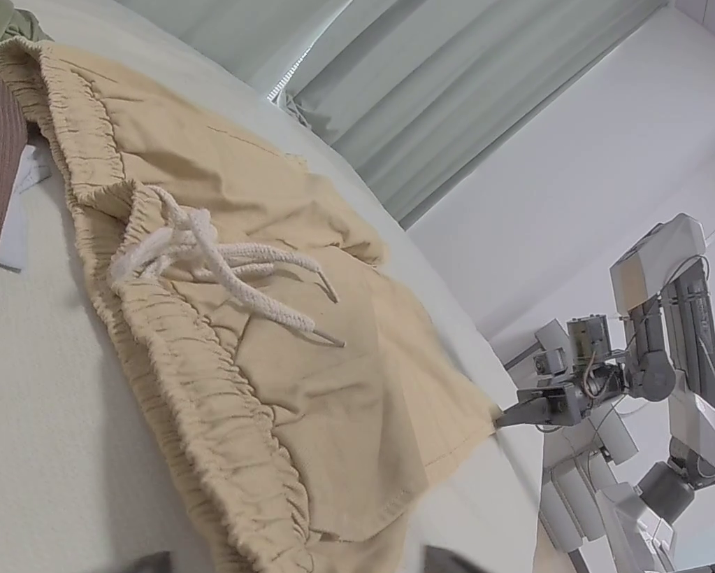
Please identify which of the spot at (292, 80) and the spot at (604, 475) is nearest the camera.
The spot at (292, 80).
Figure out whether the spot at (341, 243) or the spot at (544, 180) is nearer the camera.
That would be the spot at (341, 243).
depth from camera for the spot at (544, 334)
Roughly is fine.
Estimated at 2.4 m.
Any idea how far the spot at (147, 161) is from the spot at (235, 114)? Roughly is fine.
0.4 m or so.
